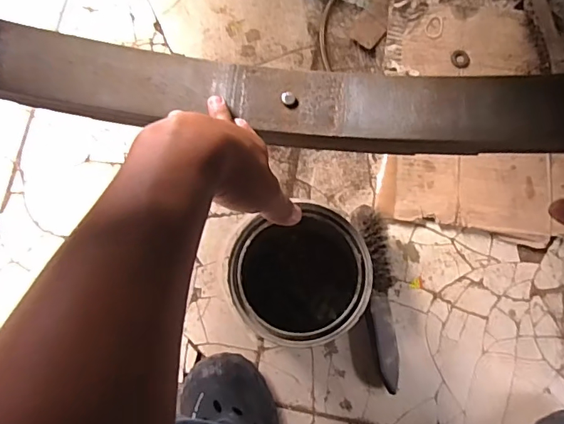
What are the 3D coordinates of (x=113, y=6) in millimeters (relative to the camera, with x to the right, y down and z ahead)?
(-263, -319, 740)

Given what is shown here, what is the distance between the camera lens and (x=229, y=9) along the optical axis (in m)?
0.733

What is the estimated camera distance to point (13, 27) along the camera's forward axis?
0.394 metres

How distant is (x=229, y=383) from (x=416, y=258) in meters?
0.298

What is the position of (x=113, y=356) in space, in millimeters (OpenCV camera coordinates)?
(-70, 60, 197)

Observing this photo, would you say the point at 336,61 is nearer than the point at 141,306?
No

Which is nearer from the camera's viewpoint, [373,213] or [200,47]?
[373,213]

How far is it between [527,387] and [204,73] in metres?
0.546

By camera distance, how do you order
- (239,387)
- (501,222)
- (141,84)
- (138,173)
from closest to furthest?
(138,173)
(141,84)
(239,387)
(501,222)

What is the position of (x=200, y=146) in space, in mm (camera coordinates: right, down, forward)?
(-44, -35, 257)

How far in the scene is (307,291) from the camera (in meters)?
0.630

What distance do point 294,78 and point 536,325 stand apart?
0.470 m

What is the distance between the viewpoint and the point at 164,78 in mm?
423

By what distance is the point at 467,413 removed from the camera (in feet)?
1.971

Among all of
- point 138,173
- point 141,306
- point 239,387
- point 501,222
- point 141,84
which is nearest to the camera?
point 141,306

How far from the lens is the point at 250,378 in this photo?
58.9 centimetres

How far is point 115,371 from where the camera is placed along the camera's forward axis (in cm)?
19.5

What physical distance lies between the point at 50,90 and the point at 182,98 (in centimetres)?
10.8

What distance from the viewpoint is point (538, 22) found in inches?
27.01

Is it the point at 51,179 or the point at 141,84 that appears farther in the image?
the point at 51,179

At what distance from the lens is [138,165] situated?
0.247 m

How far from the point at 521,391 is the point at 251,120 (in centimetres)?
48.7

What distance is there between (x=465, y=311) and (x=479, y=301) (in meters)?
0.024
